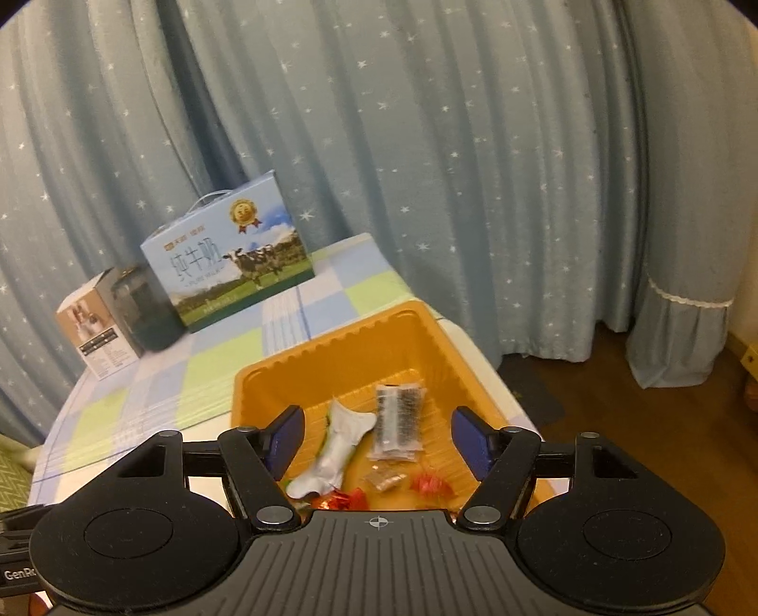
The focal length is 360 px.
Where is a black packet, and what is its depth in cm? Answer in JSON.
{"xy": [398, 420], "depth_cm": 31.1}
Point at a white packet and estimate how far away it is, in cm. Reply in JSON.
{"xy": [337, 450], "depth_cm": 30.4}
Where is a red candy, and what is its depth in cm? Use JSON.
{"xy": [429, 486], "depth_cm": 25.6}
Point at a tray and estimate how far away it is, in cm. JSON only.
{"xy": [332, 360], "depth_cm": 37.5}
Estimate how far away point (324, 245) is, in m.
0.828
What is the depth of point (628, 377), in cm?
109.5
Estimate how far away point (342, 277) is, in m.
0.617
